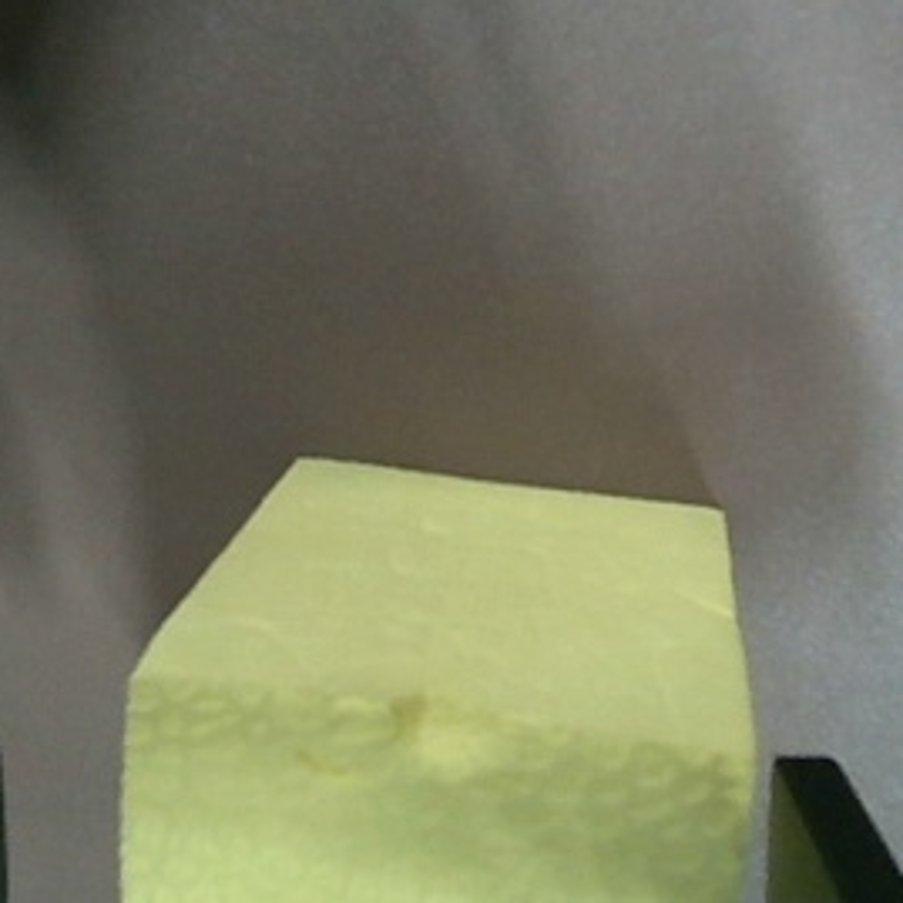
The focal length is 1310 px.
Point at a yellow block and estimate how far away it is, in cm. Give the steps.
Position in the image: (441, 733)
Edges: (124, 788), (748, 804)
Apparent size = sqrt((748 - 124)^2 + (804 - 788)^2) = 624 px
Physical size ≈ 5.8 cm
Depth = focal length * physical size / apparent size = 1310 * 5.8 / 624 = 12.2 cm
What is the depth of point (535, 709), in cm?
11.9
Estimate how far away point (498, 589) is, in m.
0.144
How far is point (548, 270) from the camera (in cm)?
17.1
